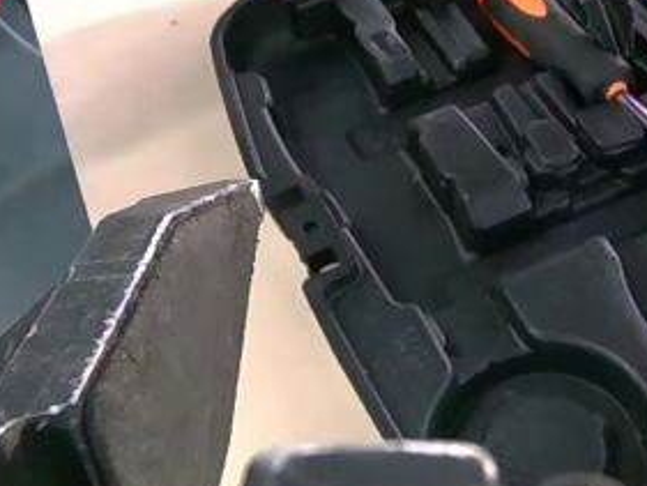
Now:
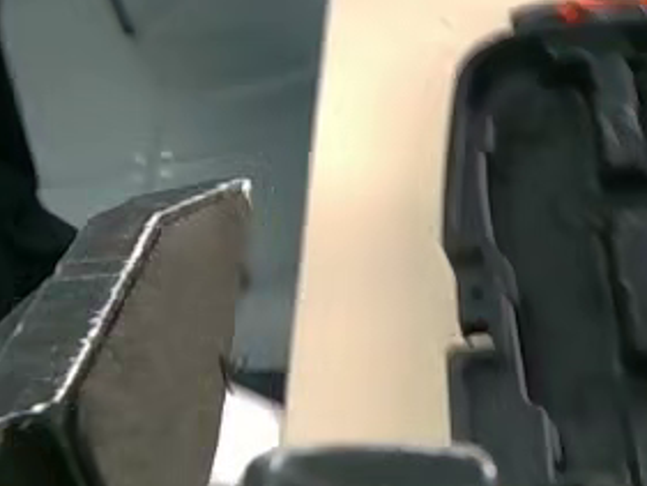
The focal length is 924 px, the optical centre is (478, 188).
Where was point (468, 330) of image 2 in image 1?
[314, 264]
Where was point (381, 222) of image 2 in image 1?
hidden
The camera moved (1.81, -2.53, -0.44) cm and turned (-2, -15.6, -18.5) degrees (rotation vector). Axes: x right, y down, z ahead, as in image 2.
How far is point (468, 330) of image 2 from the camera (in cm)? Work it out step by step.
Same point in image 1: (314, 264)
Lens distortion: small
With the camera's turn undone = (314, 264) rotated by (2, 15.6, 18.5) degrees = (553, 216)
Parallax in y = 216 − 330 = -114 px
Pixels from centre = 216 − 188 = 28 px
Depth = (focal length × move down − pixels from centre × move ahead) / parallax = (924 × (-2.53) − 28 × (-0.44)) / (-114) = (-2337.72 − (-12.32)) / (-114) = -2325.4 / (-114) = 20.4 cm
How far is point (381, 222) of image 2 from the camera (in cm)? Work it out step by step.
Same point in image 1: hidden, so can't triangulate
Estimated depth ≈ 28.1 cm
